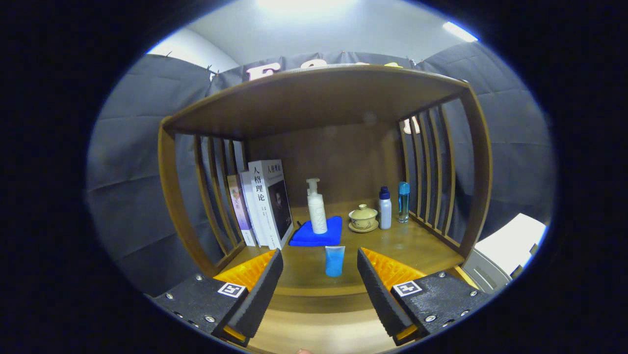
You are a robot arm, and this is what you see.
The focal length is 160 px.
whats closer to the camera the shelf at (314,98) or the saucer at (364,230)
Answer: shelf
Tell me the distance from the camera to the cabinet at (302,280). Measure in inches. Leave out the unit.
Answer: 10
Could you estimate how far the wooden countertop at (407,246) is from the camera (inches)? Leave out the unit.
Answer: 12
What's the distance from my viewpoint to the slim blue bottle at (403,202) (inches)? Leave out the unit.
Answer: 17
